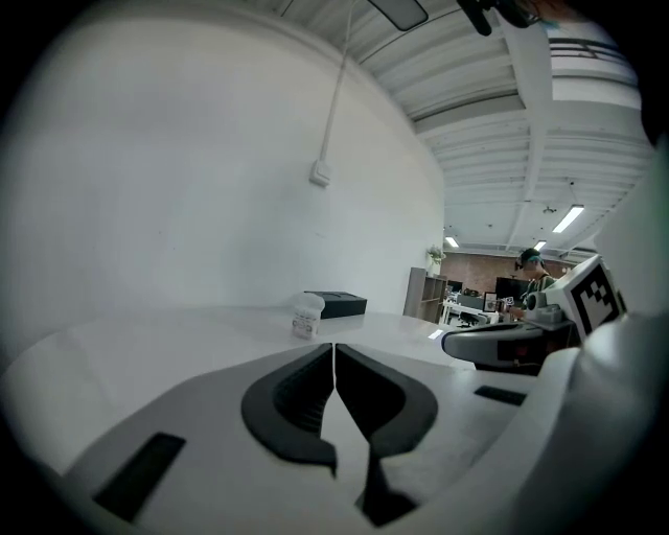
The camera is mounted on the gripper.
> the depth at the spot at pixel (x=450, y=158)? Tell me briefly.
In this image, the depth of the spot at pixel (x=450, y=158) is roughly 164.6 cm.
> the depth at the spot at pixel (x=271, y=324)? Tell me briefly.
In this image, the depth of the spot at pixel (x=271, y=324) is roughly 43.4 cm.
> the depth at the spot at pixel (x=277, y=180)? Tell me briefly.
In this image, the depth of the spot at pixel (x=277, y=180) is roughly 52.8 cm.
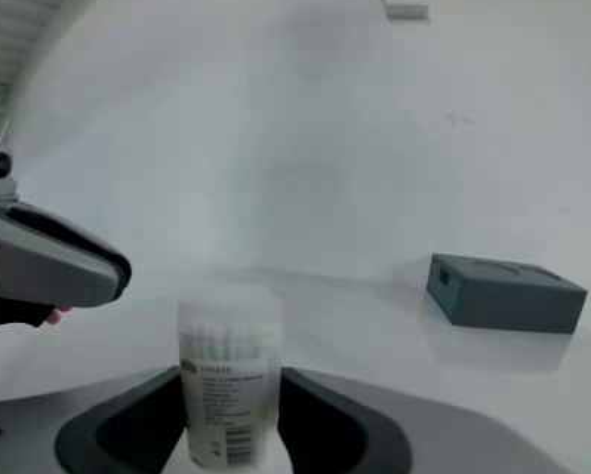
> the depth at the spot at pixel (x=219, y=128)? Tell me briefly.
In this image, the depth of the spot at pixel (x=219, y=128) is roughly 47.8 cm.
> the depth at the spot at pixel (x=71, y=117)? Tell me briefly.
In this image, the depth of the spot at pixel (x=71, y=117) is roughly 59.9 cm.
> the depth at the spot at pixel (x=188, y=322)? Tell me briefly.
In this image, the depth of the spot at pixel (x=188, y=322) is roughly 7.5 cm.
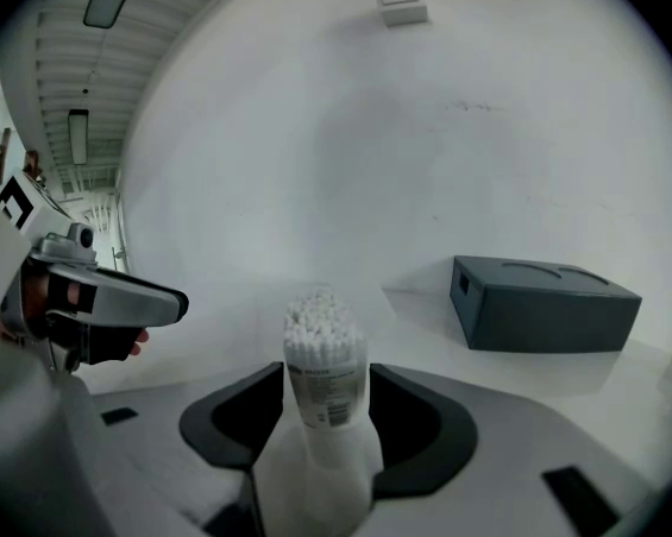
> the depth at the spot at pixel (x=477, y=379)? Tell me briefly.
In this image, the depth of the spot at pixel (x=477, y=379) is roughly 11.8 cm.
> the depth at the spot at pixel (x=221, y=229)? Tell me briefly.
In this image, the depth of the spot at pixel (x=221, y=229) is roughly 48.7 cm.
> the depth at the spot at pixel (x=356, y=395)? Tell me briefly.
In this image, the depth of the spot at pixel (x=356, y=395) is roughly 8.5 cm.
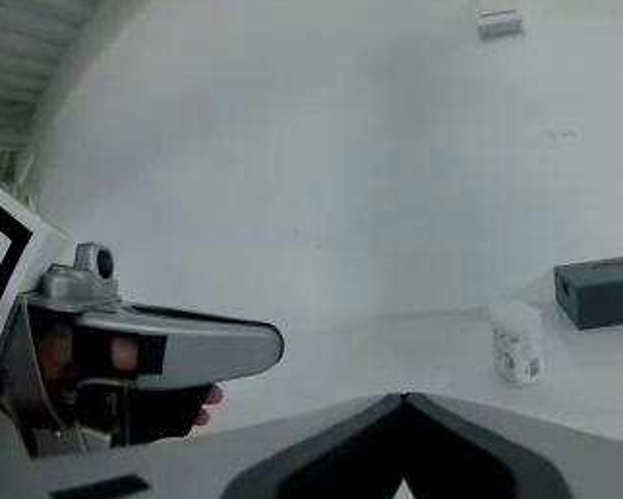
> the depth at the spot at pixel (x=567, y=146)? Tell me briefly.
In this image, the depth of the spot at pixel (x=567, y=146) is roughly 36.8 cm.
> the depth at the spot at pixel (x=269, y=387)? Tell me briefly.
In this image, the depth of the spot at pixel (x=269, y=387) is roughly 43.5 cm.
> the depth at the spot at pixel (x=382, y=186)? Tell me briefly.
In this image, the depth of the spot at pixel (x=382, y=186) is roughly 57.1 cm.
